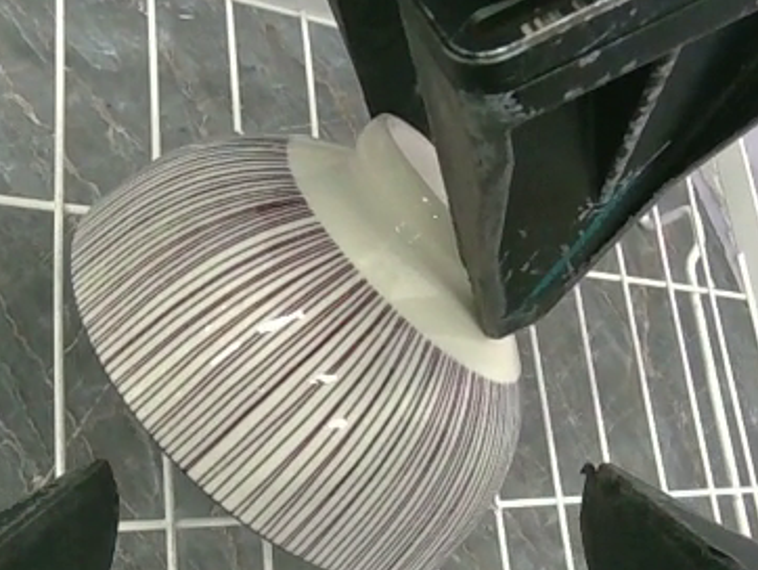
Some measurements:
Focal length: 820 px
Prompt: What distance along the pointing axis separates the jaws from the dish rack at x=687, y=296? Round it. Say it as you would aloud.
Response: Twenty-one centimetres.

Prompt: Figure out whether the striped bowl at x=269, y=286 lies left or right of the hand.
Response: Left.

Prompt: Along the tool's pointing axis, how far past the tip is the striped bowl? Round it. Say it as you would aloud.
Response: Two centimetres.

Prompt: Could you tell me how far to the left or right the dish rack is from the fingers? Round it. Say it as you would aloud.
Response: Seventeen centimetres right.

